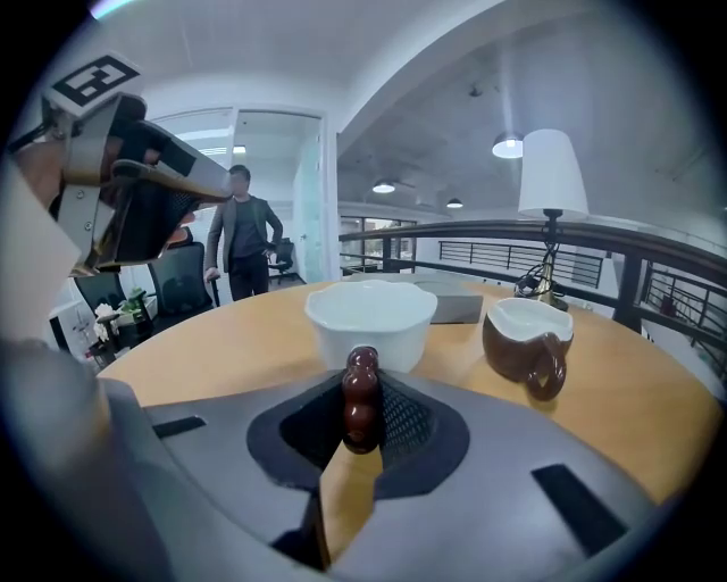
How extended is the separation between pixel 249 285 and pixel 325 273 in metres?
0.77

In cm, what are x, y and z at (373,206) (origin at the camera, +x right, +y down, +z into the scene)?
(28.7, -236.2, 459.7)

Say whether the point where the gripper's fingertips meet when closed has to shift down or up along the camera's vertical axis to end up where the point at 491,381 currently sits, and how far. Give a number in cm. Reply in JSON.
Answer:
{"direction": "down", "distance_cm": 3.9}

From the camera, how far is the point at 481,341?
20.8 centimetres

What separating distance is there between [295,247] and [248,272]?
3.08 meters

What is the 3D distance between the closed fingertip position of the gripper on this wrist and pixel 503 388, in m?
0.15

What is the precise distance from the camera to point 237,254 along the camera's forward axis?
1130 mm

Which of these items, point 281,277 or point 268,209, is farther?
point 281,277

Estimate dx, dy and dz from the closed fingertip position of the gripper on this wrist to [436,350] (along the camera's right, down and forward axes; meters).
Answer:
(0.099, 0.023, 0.093)

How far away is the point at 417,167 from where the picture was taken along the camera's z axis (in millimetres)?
3991

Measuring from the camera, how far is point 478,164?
10.907 feet

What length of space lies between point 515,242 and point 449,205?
2248 mm

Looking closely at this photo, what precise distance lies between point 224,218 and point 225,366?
1454 millimetres

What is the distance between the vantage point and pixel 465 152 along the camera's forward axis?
3056 millimetres

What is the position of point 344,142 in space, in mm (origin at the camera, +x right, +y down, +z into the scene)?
(-214, -1728, 1658)

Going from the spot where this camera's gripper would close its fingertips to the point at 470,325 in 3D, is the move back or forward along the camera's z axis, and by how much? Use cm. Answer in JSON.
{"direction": "forward", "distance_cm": 14.7}

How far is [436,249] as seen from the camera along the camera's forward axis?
598.0cm

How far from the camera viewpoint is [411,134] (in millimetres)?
2752

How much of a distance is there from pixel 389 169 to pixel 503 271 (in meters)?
4.43

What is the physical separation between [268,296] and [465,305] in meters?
0.46

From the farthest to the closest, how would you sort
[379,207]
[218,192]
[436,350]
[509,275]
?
[379,207] > [509,275] > [436,350] > [218,192]

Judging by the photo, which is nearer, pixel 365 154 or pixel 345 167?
pixel 365 154

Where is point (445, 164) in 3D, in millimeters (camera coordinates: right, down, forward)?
(2168, -3286, 3672)

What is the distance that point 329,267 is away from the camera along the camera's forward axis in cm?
181.2

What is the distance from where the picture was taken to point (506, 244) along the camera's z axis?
158.57 inches

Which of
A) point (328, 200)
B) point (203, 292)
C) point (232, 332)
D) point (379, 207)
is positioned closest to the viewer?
point (232, 332)

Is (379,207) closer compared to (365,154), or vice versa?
(365,154)
